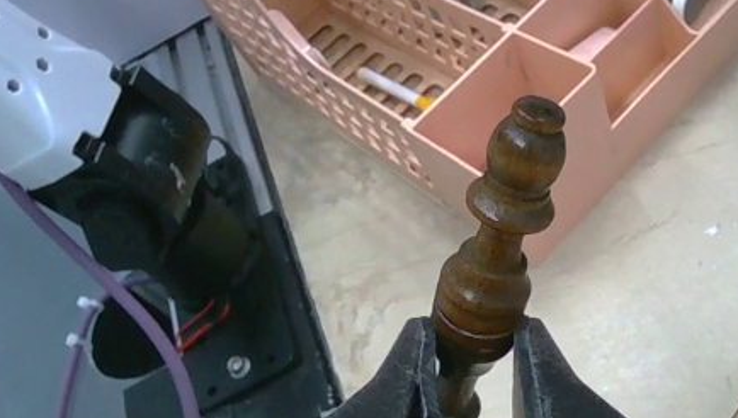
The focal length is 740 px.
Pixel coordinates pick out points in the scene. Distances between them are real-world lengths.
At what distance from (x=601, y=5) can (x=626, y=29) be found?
0.102 ft

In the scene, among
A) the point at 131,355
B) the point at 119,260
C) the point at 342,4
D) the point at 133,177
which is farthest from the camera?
the point at 342,4

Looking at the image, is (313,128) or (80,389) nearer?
(80,389)

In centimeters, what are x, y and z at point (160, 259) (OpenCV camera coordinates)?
(-11.4, 2.9, 43.3)

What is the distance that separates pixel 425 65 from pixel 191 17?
0.269 meters

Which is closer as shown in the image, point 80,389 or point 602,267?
point 602,267

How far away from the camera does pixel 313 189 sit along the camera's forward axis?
21.01 inches

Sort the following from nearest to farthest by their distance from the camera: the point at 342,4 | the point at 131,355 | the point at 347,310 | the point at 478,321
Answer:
the point at 478,321 → the point at 347,310 → the point at 131,355 → the point at 342,4

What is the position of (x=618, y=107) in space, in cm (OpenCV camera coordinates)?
(14.8, -6.0, 42.5)

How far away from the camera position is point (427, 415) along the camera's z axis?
95 mm

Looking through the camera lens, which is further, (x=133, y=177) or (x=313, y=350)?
(x=313, y=350)

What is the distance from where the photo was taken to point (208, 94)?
650mm

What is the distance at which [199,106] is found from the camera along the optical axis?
0.647 m

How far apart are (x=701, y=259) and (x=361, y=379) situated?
0.202 meters

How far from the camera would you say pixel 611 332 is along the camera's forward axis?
0.373m

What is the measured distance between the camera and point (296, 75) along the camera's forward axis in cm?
52.9

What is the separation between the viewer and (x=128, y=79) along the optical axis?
1.343ft

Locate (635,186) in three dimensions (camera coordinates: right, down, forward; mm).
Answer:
(156, -14, 418)

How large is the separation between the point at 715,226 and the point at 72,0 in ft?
1.822

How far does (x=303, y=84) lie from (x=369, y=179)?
80 millimetres

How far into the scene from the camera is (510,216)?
12.2cm

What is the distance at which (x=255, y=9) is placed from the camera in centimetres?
47.8

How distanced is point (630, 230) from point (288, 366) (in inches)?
8.39
